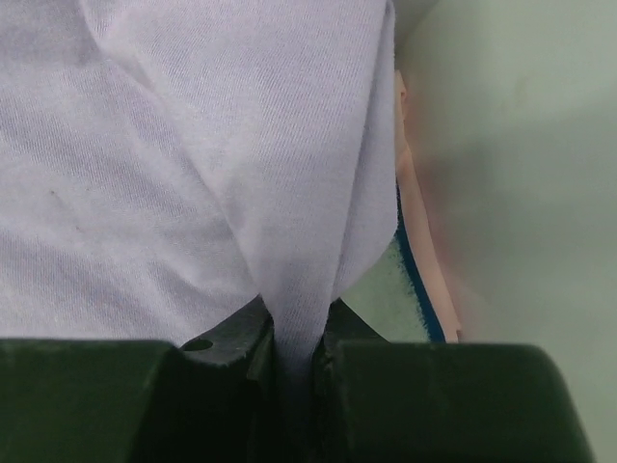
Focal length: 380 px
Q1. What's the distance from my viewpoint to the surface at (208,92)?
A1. It's 13.2 cm away.

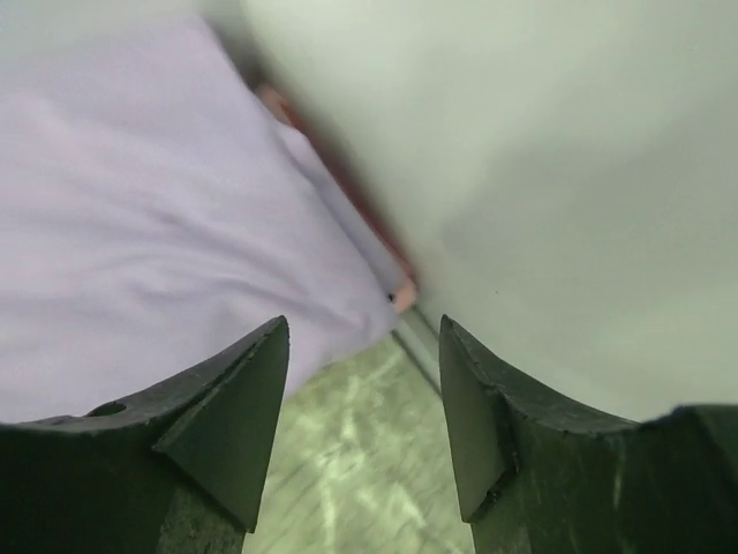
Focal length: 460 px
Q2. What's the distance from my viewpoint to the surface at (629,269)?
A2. It's 13.8 cm away.

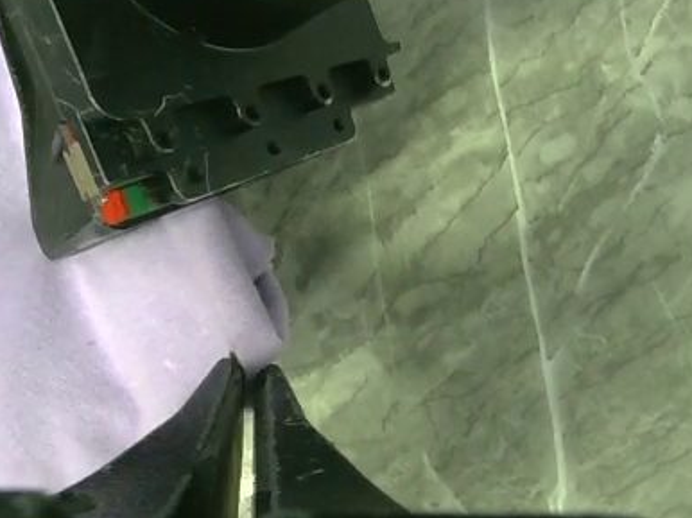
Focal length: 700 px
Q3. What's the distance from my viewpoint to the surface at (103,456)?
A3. It's 18.9 cm away.

